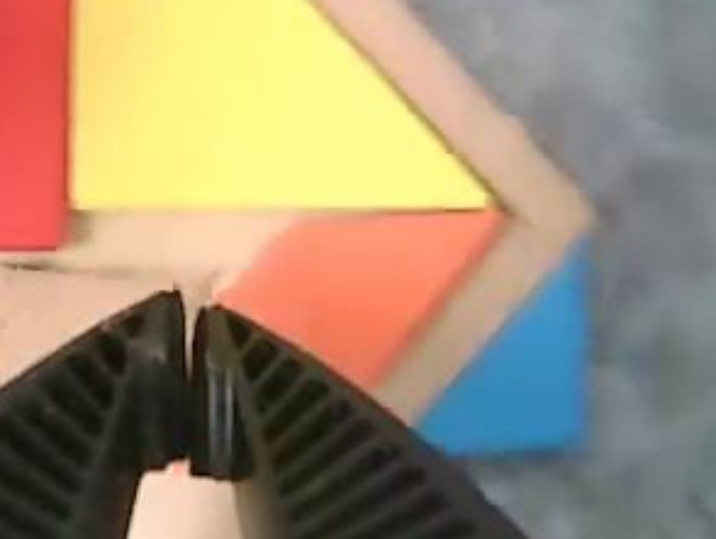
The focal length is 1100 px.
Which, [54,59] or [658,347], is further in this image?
[658,347]

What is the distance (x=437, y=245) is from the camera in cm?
18.0

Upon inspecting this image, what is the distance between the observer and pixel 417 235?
0.18 m

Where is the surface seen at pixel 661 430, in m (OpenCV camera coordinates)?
(0.052, 0.027, 0.206)

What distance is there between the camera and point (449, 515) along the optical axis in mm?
97

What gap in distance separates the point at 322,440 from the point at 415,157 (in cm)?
7.7

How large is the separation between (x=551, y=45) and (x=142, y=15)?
0.07 meters

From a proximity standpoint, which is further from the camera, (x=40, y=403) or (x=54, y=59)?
(x=54, y=59)

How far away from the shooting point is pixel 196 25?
165 mm

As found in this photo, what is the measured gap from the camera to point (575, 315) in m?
0.19

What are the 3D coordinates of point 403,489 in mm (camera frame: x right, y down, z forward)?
(4, 19, 103)

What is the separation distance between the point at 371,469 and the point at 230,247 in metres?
0.07

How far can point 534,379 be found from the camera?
18.9 centimetres

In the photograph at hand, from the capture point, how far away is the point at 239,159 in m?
0.17

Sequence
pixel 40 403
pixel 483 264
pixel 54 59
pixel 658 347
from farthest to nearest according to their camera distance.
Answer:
1. pixel 658 347
2. pixel 483 264
3. pixel 54 59
4. pixel 40 403

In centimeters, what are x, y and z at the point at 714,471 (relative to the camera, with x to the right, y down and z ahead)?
(6.2, 3.5, 21.0)

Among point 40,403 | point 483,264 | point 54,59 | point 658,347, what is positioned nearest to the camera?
point 40,403

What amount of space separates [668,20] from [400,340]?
76 mm

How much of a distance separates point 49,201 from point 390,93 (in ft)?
0.18

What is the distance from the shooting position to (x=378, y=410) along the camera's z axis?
11.0 centimetres

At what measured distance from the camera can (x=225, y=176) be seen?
0.552ft

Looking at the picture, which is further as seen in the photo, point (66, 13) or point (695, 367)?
point (695, 367)

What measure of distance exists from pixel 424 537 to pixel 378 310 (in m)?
0.08
